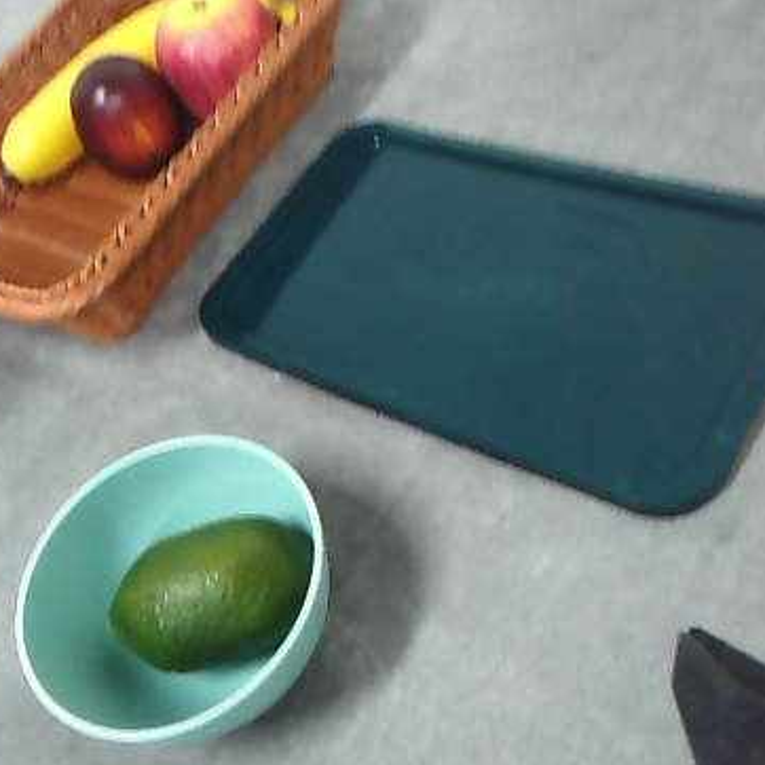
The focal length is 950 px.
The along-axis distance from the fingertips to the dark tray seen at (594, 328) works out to 30 cm.
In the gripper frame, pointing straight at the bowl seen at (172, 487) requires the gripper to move down.
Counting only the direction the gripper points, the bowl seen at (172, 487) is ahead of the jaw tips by 25 cm.
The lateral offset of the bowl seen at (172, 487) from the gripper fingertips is 6 cm to the left.
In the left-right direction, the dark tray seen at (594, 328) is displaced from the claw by 12 cm to the right.
